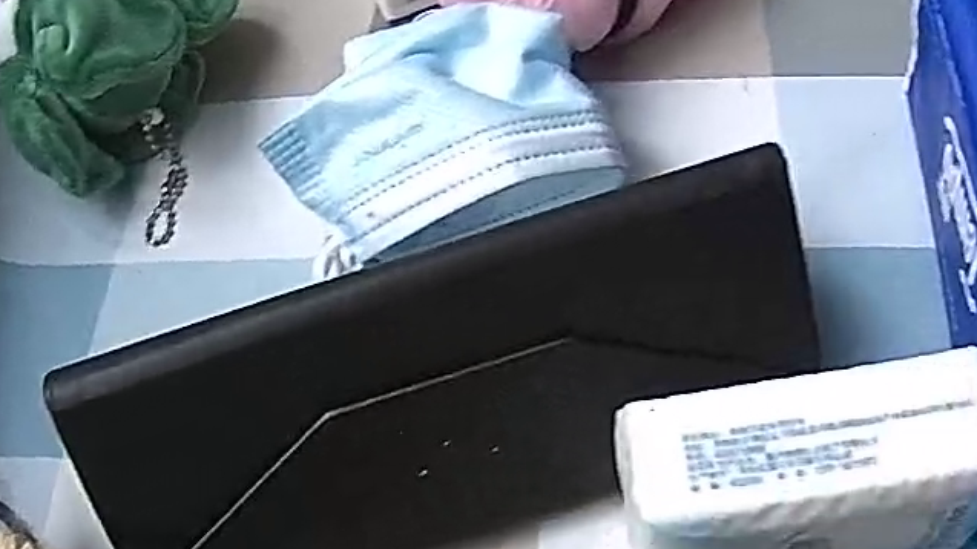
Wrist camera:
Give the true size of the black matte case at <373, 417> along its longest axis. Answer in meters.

It's about 0.156 meters long.

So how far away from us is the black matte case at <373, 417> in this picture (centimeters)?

About 22.4 centimeters from the camera.

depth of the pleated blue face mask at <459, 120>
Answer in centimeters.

Its depth is about 25.8 centimeters.

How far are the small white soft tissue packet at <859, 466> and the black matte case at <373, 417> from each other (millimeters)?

I get 95 millimeters.

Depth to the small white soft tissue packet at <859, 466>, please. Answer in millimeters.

Looks like 199 millimeters.

